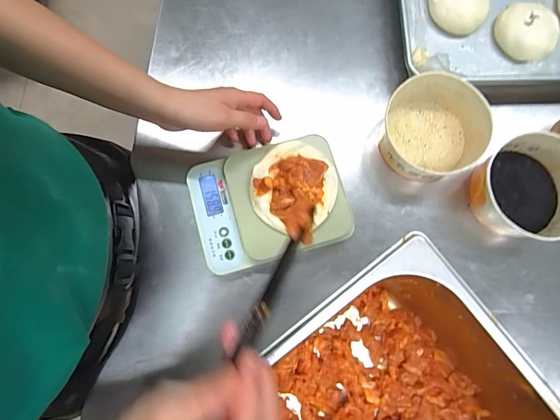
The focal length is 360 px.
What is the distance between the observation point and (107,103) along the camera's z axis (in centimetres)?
39.2

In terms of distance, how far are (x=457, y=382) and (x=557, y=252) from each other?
0.226m

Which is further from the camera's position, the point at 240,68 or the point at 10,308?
the point at 240,68

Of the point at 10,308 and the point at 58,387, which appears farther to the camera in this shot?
the point at 58,387

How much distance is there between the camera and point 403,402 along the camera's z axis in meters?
0.435

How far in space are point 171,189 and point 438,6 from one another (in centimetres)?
46.6

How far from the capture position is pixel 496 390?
386 mm

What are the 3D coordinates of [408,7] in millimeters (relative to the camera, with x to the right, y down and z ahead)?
(191, -301, 525)

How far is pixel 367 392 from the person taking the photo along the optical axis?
1.468 ft

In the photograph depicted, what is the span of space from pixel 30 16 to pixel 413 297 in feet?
1.557

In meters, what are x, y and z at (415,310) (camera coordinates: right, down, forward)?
(0.165, 0.122, 0.445)

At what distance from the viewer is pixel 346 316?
47.0 centimetres

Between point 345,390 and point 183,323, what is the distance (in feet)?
0.717

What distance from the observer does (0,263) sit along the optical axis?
0.211 meters

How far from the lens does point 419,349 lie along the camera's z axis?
1.447ft

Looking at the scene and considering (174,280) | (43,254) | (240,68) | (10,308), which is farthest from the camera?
(240,68)

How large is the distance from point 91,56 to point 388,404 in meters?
0.498

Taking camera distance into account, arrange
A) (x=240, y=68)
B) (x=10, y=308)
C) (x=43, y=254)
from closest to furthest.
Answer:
1. (x=10, y=308)
2. (x=43, y=254)
3. (x=240, y=68)

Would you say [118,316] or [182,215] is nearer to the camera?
[118,316]

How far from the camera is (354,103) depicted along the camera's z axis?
0.517 metres

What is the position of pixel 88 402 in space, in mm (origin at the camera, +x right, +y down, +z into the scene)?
(-226, 228, 448)

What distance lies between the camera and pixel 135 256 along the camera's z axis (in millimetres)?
431

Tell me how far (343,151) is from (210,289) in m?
0.262
